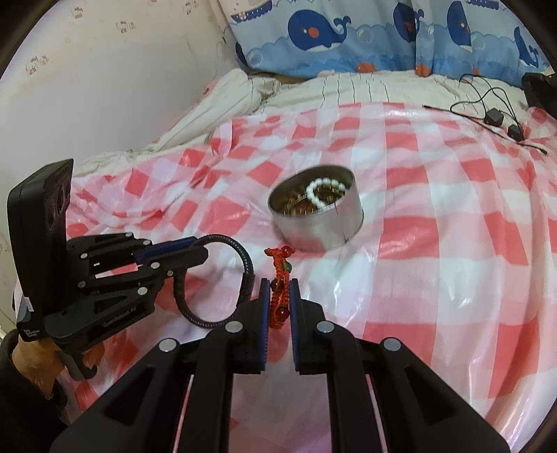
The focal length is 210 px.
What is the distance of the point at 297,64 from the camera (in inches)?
28.63

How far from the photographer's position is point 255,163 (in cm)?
38.7

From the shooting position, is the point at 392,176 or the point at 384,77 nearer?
the point at 392,176

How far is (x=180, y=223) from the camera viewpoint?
0.294 m

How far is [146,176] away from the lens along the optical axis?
1.406 feet

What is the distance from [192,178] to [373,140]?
1.122ft

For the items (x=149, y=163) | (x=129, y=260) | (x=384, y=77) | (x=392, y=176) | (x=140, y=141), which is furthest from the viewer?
(x=140, y=141)

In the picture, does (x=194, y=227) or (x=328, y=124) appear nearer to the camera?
(x=194, y=227)

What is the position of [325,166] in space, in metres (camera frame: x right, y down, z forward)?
(0.055, -0.081, 0.247)

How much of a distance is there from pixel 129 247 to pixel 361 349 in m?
0.186

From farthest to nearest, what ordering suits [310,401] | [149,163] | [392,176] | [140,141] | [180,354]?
1. [140,141]
2. [149,163]
3. [392,176]
4. [310,401]
5. [180,354]

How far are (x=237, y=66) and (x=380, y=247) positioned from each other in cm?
117.5

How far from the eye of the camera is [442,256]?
0.138 metres

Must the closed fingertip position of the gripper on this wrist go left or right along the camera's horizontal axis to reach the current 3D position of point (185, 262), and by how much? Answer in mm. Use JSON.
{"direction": "left", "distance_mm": 78}

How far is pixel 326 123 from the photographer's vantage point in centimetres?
45.0

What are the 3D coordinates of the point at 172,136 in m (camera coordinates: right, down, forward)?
(-0.356, -0.324, 0.593)

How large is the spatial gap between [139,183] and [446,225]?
1.858ft

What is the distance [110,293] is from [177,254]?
0.065 metres

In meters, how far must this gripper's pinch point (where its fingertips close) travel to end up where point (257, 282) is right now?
0.078

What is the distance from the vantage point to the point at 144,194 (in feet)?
1.380

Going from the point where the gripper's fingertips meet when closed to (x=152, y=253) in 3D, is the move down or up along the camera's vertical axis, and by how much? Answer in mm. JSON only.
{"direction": "up", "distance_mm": 20}

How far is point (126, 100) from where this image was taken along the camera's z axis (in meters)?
0.644

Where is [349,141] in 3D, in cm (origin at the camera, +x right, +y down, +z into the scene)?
(12.3, -16.4, 34.3)

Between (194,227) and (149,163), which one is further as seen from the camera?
(149,163)

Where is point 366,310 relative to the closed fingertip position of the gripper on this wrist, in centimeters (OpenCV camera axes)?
(6.5, 2.2, 1.9)

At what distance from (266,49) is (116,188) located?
2.826 ft

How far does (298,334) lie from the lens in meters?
0.076
